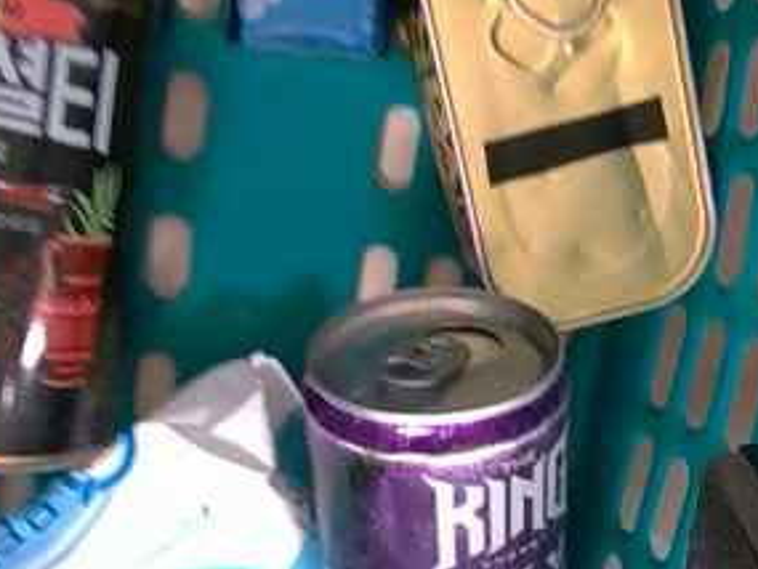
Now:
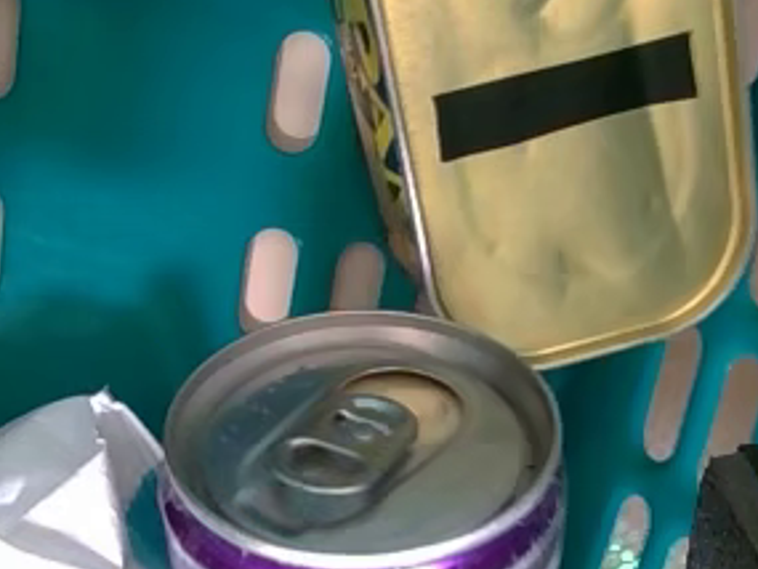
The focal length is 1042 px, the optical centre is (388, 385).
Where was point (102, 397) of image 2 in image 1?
[260, 356]
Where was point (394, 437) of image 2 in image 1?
[455, 359]
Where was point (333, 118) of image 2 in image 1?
[422, 166]
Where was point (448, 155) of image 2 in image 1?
[494, 183]
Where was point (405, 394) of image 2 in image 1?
[464, 338]
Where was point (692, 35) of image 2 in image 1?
[662, 97]
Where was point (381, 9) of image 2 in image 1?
[447, 87]
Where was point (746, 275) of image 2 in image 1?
[708, 263]
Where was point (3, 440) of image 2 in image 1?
[193, 385]
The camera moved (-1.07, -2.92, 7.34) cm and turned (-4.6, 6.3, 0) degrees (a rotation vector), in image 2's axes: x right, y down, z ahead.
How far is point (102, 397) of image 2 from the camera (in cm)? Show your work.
Same point in image 1: (260, 356)
Lens distortion: small
Without the rotation = (260, 356) rotated by (4.6, -6.3, 0) degrees = (141, 270)
Disparity in y = 270 - 397 = -127 px
Pixels from centre = 270 - 385 = -115 px
Depth = (focal length * move down - pixels from centre * move ahead) / disparity = (1042 * (-2.92) - (-115) * 7.34) / (-127) = (-3042.64 - (-844.1)) / (-127) = -2198.54 / (-127) = 17.3 cm
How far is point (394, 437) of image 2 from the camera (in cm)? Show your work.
Same point in image 1: (455, 359)
Lens distortion: small
Without the rotation = (455, 359) rotated by (4.6, -6.3, 0) degrees = (340, 275)
Disparity in y = 275 - 437 = -162 px
Pixels from centre = 275 - 385 = -110 px
Depth = (focal length * move down - pixels from centre * move ahead) / disparity = (1042 * (-2.92) - (-110) * 7.34) / (-162) = (-3042.64 - (-807.4)) / (-162) = -2235.24 / (-162) = 13.8 cm
